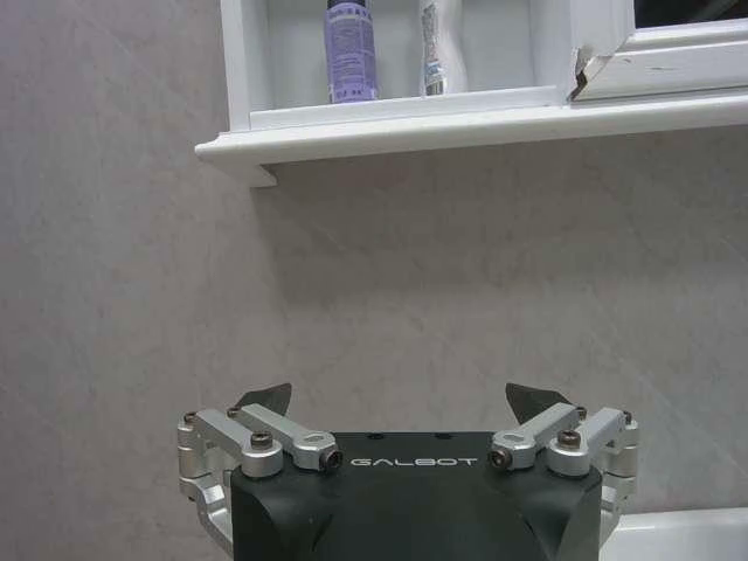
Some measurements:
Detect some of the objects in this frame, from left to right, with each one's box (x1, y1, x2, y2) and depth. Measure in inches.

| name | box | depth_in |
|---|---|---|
| white wall cabinet | [196, 0, 748, 187] | 17.6 |
| purple bottle | [325, 0, 379, 104] | 15.6 |
| white bottle | [420, 0, 468, 96] | 16.5 |

